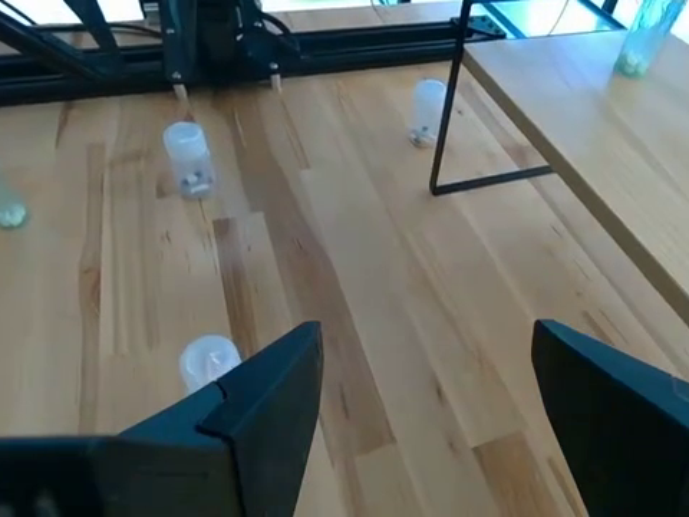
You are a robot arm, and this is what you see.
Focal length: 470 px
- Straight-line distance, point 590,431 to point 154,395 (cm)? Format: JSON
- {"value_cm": 30.1}
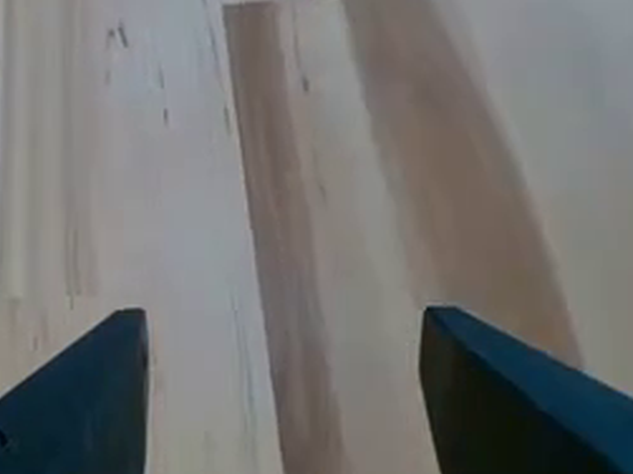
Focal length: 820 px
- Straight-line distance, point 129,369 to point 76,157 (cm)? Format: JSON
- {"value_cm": 18.4}
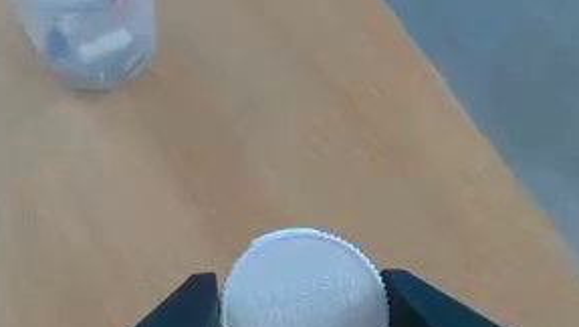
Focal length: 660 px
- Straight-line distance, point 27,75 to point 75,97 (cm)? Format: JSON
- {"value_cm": 1.5}
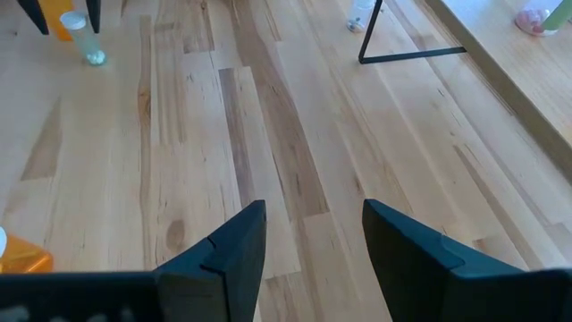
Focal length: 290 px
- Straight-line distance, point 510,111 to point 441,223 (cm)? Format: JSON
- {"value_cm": 22.3}
